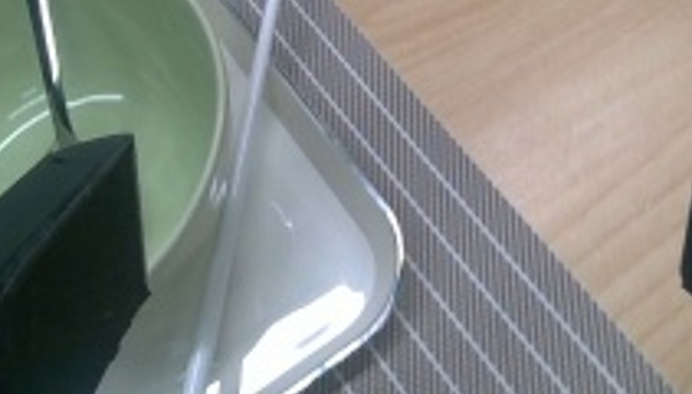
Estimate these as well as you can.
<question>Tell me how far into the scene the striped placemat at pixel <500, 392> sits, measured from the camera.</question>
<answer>214 mm.</answer>
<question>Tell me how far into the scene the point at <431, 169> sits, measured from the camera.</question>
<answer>239 mm.</answer>
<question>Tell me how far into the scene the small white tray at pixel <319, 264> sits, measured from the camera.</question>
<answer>228 mm.</answer>
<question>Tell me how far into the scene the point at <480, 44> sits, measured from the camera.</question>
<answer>254 mm.</answer>
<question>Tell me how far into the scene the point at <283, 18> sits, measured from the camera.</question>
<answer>263 mm.</answer>
